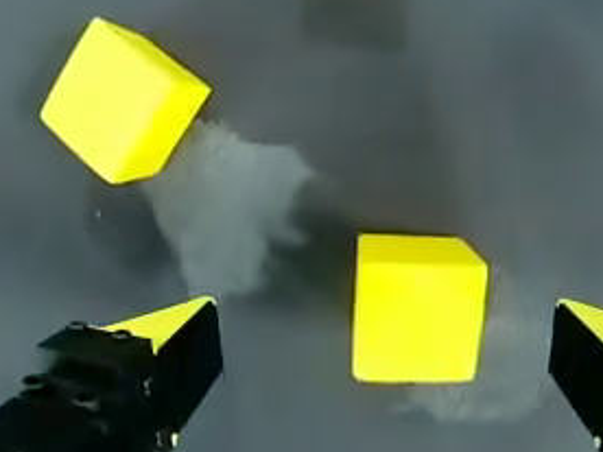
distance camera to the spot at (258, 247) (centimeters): 13.5
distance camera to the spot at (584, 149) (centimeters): 11.8
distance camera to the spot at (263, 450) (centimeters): 14.9
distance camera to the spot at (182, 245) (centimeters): 13.8
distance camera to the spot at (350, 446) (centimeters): 14.5
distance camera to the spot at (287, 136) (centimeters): 12.8
